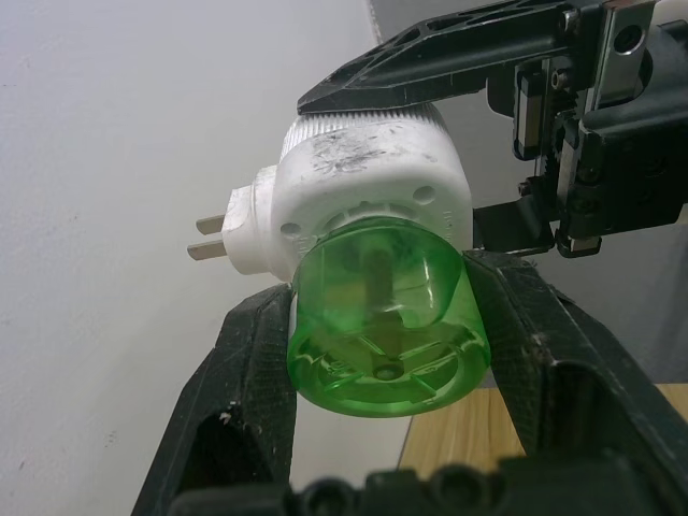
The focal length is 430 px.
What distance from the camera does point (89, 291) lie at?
7.79 inches

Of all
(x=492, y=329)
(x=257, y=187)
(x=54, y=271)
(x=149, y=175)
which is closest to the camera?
(x=492, y=329)

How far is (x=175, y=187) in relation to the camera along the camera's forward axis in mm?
254

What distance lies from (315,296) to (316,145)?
0.119ft

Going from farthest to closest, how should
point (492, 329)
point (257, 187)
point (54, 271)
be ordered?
1. point (54, 271)
2. point (257, 187)
3. point (492, 329)

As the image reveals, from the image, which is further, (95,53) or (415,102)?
(95,53)

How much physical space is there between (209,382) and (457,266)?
2.20 inches

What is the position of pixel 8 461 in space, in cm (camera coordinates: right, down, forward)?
(-12.9, 7.8, 16.0)

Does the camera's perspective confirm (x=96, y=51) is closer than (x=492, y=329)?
No

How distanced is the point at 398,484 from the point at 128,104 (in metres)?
0.24

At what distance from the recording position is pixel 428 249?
9.0 cm

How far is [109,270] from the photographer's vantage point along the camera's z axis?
20.9 centimetres

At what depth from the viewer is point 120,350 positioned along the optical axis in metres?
0.21

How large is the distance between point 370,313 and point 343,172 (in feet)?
0.10

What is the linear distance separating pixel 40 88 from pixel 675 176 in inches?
9.55

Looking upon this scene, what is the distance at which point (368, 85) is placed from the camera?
0.10 m

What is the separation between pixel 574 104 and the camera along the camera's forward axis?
0.373 feet

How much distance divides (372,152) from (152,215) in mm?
182

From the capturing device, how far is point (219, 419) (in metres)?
0.06

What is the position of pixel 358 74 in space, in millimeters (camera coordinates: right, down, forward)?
(4, -45, 104)

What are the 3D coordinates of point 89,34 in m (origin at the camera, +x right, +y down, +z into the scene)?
(-0.127, -0.111, 0.208)

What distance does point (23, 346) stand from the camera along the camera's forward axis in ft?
0.55

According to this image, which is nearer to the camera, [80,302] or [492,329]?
[492,329]
